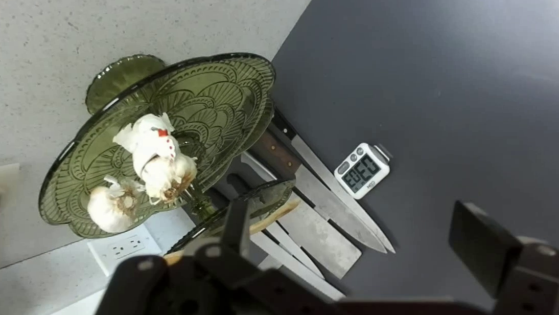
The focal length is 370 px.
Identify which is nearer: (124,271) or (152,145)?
(124,271)

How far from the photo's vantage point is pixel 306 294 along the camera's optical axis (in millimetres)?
88

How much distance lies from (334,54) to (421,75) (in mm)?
140

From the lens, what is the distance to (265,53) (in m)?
0.644

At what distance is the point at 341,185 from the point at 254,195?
10.55 inches

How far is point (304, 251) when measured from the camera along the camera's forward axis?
0.696 metres

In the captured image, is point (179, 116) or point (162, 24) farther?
point (162, 24)

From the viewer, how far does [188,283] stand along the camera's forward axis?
11.0 cm

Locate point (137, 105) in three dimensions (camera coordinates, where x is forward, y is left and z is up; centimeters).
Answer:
(33.8, 12.8, 4.7)

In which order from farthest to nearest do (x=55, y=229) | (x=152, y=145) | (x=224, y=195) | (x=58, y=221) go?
(x=224, y=195)
(x=55, y=229)
(x=58, y=221)
(x=152, y=145)

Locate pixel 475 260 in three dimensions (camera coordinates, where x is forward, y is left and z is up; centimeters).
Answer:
(13.9, -7.3, -3.8)

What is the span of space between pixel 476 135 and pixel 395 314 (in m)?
0.484

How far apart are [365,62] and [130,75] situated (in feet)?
1.102

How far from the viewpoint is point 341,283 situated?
0.665m

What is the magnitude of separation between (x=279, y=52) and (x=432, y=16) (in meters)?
0.254

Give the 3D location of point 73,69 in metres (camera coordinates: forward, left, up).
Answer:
(0.408, 0.224, 0.095)

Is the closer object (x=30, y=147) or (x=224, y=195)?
(x=30, y=147)

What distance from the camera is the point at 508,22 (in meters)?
0.466

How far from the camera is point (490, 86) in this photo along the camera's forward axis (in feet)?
1.603

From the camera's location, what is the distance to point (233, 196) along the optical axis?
779mm

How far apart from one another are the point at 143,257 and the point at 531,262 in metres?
0.112

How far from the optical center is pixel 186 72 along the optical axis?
35.1 cm

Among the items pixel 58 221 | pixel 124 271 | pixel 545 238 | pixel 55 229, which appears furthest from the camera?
pixel 55 229
